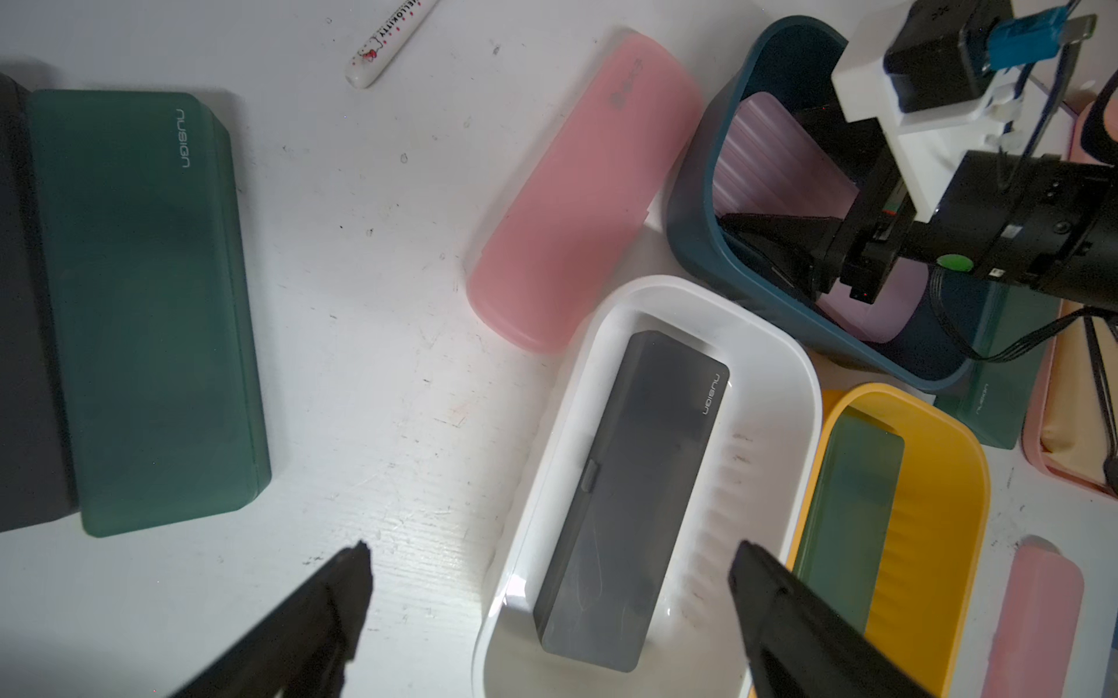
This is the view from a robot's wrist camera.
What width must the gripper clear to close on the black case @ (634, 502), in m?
0.073 m.
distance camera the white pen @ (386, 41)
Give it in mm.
231 mm.
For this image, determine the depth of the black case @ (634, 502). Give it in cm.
25.0 cm.
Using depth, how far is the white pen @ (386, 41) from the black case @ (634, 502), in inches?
11.9 in.
